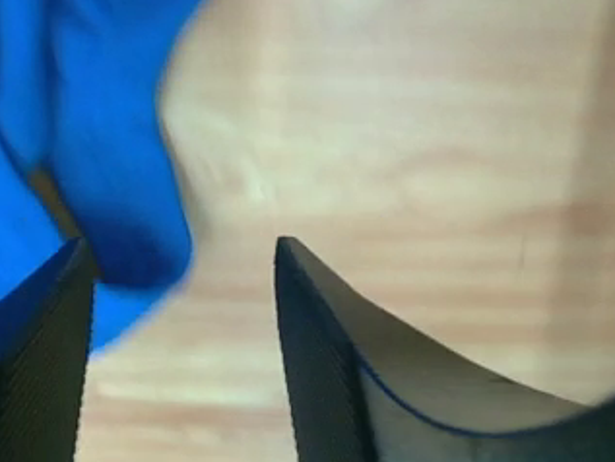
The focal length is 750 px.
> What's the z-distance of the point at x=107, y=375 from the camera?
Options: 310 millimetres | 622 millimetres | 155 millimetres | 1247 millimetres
310 millimetres
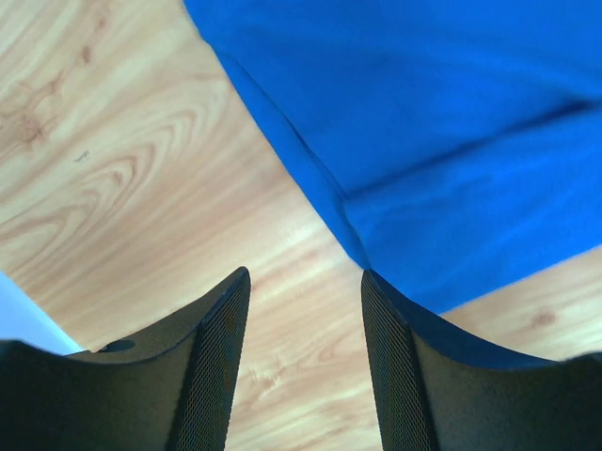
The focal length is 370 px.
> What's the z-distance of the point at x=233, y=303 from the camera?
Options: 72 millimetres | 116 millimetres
116 millimetres
